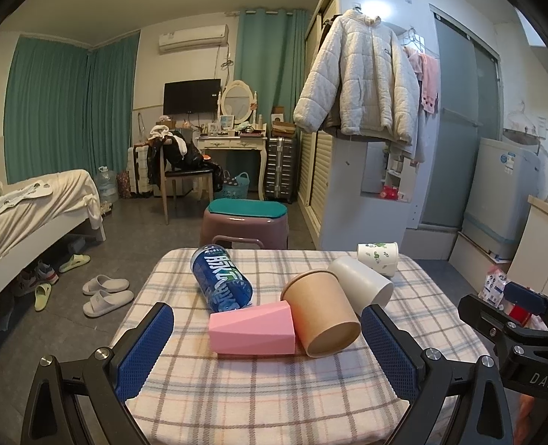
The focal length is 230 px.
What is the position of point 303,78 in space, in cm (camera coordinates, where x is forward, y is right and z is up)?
(232.9, 36.6, 171.9)

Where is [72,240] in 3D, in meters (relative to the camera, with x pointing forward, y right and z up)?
(1.262, -1.565, -0.102)

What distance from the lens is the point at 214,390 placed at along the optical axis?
19.8cm

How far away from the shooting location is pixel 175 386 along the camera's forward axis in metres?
0.193

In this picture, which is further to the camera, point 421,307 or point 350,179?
point 350,179

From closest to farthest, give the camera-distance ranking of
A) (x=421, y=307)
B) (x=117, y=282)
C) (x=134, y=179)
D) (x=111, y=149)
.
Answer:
(x=421, y=307) < (x=117, y=282) < (x=134, y=179) < (x=111, y=149)

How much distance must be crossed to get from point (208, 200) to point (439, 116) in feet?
7.649

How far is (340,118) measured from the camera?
38.18 inches

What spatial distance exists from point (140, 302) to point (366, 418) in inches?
14.35

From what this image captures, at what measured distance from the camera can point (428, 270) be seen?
4.579 feet

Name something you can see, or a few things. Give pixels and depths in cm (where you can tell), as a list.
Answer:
- pink faceted cup (251, 330): 23.2 cm
- teal cushion (247, 208): 89.4 cm
- bed (26, 216)
- plain white cup (363, 285): 30.7 cm
- plaid cloth (260, 387): 20.8 cm
- brown paper cup (322, 315): 24.0 cm

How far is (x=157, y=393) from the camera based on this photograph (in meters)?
0.179

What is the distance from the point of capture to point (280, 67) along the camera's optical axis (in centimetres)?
230.3

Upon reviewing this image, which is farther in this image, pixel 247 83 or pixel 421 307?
pixel 247 83

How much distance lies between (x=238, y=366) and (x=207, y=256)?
0.568 feet

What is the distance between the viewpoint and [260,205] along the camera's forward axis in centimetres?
93.3

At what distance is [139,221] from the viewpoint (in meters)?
1.873

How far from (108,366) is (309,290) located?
9.58 inches
